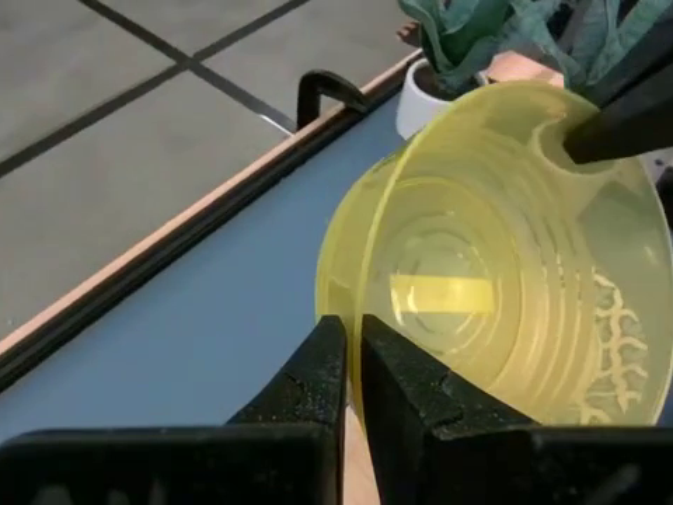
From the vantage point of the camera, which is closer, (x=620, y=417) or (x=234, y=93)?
(x=620, y=417)

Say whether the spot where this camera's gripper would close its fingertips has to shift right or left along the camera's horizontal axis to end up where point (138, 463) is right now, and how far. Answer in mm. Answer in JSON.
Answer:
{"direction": "left", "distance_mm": 19}

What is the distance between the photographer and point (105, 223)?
1523 mm

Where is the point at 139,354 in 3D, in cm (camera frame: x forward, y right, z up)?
(40.8, -18.3, -9.4)

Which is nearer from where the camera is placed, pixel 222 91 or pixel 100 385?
pixel 100 385

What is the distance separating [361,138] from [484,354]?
490 mm

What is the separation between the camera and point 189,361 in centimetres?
40.8

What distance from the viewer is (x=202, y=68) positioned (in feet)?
6.89

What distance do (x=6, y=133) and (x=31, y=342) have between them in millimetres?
1808

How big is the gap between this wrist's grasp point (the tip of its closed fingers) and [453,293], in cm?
6.4

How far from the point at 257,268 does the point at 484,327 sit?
13.33 inches

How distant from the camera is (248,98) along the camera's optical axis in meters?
1.99

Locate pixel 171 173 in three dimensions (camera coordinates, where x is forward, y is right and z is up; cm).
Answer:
(168.9, -62.6, 30.1)

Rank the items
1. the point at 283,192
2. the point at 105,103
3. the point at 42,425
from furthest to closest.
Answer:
the point at 105,103
the point at 283,192
the point at 42,425

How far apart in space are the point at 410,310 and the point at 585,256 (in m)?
0.07

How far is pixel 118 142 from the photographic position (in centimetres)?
176.1

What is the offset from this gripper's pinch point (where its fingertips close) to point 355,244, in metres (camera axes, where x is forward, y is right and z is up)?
(0.001, 0.001, 0.022)

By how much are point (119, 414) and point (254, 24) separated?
241.8 centimetres

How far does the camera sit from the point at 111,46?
2.15 meters

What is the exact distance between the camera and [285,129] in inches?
74.50

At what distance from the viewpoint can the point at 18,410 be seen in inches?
14.57

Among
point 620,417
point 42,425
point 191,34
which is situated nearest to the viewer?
point 620,417

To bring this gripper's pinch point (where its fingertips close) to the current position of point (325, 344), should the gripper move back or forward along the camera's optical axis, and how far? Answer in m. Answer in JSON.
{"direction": "back", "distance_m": 0.023}

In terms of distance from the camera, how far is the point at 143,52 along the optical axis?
2134mm

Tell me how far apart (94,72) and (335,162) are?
1.95 meters

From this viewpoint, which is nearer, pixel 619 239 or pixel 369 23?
pixel 619 239

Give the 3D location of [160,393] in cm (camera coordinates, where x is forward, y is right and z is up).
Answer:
(38.8, -15.5, -12.4)
